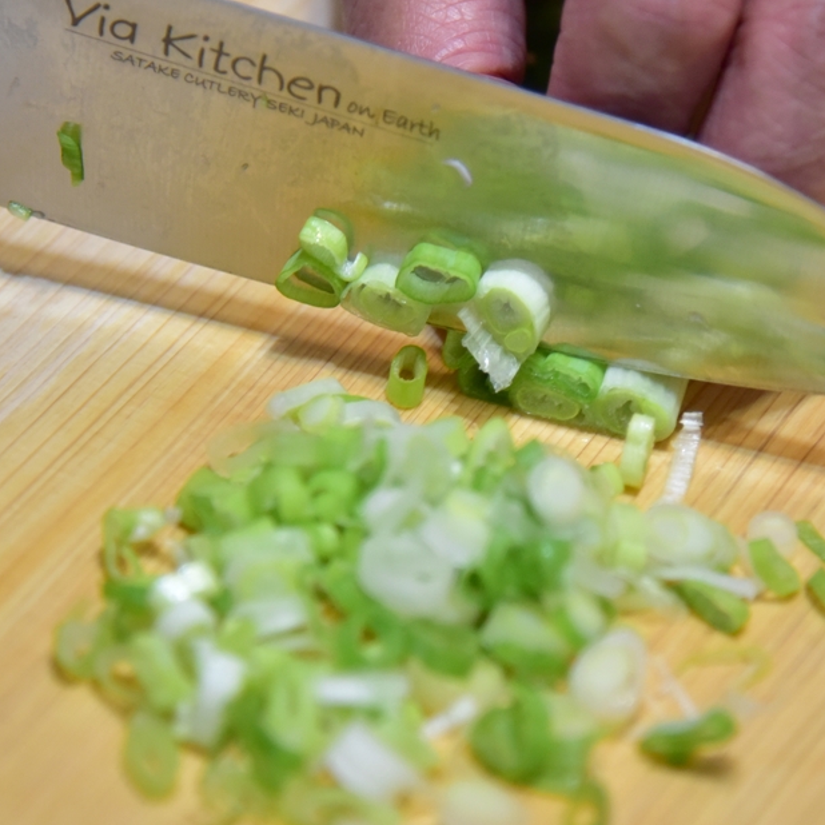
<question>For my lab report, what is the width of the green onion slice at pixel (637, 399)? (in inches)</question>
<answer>0.4 inches</answer>
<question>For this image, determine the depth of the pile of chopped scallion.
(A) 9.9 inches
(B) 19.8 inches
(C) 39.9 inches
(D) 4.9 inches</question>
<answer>A</answer>
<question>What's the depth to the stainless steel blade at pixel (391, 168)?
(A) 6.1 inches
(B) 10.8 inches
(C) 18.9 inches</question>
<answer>B</answer>
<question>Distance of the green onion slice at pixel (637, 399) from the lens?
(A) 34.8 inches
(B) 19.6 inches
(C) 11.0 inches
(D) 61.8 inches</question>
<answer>C</answer>
